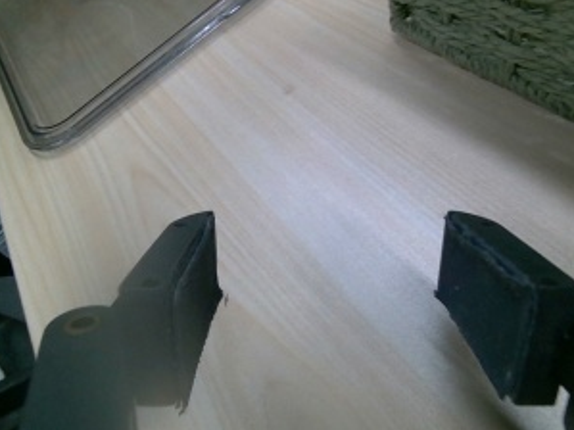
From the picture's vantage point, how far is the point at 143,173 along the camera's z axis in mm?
198

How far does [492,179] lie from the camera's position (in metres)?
0.136

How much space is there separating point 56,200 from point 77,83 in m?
0.089

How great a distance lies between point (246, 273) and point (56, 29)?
10.53 inches

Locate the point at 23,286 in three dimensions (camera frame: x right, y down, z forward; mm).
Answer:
(-118, 32, 188)

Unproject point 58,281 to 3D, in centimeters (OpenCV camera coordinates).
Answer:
(-10.0, 2.9, 18.3)

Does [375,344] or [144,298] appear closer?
[144,298]

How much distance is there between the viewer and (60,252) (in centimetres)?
19.1

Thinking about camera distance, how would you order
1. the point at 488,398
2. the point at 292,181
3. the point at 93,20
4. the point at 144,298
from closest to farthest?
the point at 144,298 < the point at 488,398 < the point at 292,181 < the point at 93,20

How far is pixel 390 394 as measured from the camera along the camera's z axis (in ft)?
0.382

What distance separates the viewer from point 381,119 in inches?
6.47

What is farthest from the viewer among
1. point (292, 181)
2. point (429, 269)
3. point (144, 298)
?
point (292, 181)

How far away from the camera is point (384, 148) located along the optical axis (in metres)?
0.157

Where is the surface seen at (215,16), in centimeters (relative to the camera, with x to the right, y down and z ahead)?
(-4.1, -11.4, 23.9)

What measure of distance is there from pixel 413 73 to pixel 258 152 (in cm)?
7.2

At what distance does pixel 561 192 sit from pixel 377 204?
57 mm

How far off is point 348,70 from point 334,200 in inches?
2.63

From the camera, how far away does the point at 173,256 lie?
0.266ft

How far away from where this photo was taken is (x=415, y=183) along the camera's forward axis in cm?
14.5

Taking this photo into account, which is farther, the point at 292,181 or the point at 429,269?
the point at 292,181

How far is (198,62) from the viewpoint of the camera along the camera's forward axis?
22.6cm

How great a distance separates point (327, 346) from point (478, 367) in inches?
1.70

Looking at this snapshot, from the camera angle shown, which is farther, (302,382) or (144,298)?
(302,382)
